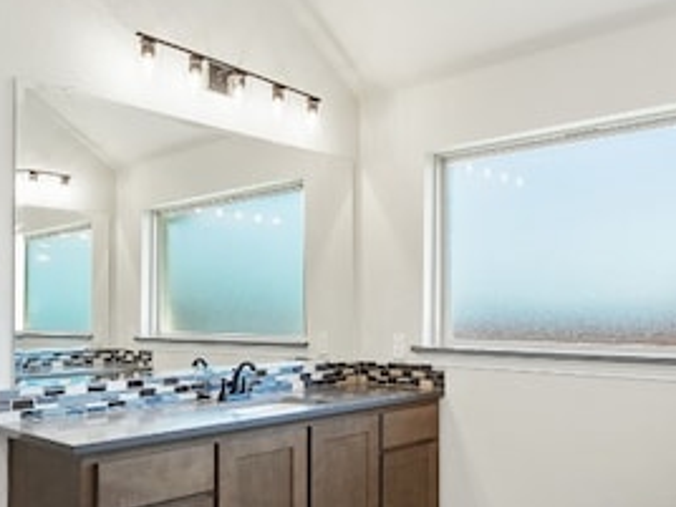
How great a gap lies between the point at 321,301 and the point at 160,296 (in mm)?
789

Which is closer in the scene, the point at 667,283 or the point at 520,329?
the point at 667,283

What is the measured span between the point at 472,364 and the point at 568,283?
1.91 feet

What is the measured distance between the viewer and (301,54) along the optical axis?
346 cm

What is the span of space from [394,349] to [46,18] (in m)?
2.00

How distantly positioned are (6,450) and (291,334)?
140cm

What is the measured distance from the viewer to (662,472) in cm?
237

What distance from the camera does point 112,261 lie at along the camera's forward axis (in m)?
2.99

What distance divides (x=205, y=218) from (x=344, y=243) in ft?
2.31

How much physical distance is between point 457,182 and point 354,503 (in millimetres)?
1610

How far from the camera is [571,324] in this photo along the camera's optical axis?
2847 millimetres

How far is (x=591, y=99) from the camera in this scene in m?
2.74

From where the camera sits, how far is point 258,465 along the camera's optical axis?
2442 mm

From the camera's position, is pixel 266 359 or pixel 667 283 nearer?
pixel 667 283

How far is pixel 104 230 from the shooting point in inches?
117

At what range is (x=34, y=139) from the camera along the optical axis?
2.62 m

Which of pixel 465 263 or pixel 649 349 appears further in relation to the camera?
pixel 465 263

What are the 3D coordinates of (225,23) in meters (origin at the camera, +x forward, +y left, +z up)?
(3.17, 0.46, 1.00)

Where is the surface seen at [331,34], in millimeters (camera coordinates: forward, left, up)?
(3459, -3, 1072)

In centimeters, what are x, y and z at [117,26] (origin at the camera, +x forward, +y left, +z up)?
(283, 82, 86)

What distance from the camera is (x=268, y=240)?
11.5 ft
